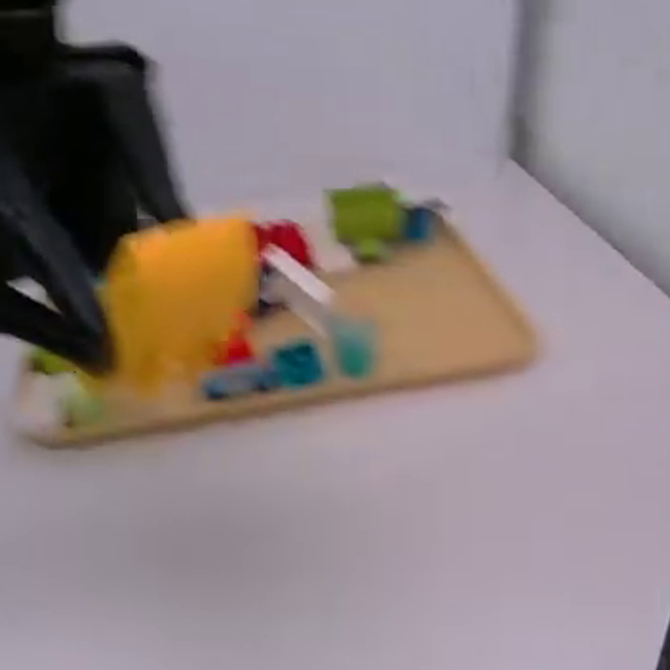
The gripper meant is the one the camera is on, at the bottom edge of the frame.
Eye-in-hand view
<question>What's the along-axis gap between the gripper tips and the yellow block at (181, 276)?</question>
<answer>0.087 m</answer>
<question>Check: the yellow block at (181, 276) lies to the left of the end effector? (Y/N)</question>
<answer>Y</answer>
